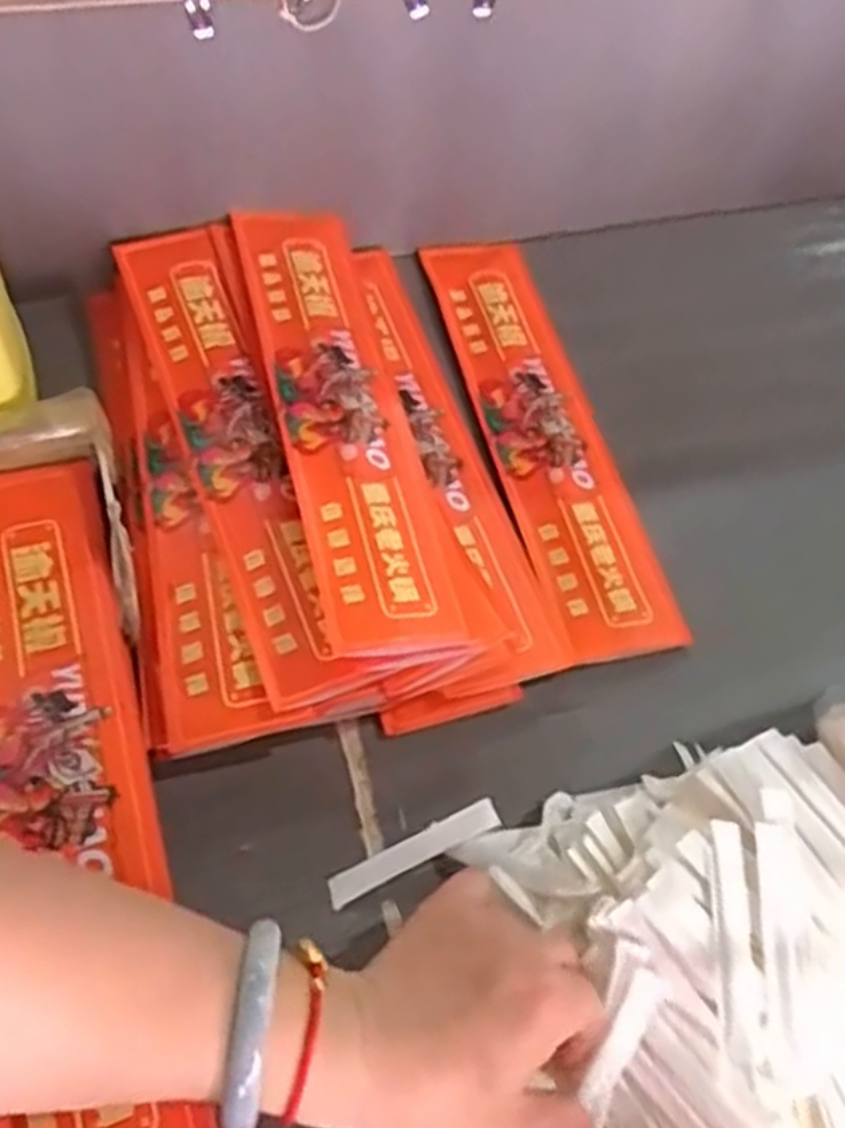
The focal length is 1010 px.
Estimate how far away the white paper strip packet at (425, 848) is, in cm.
47.9
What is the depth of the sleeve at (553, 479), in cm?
64.4
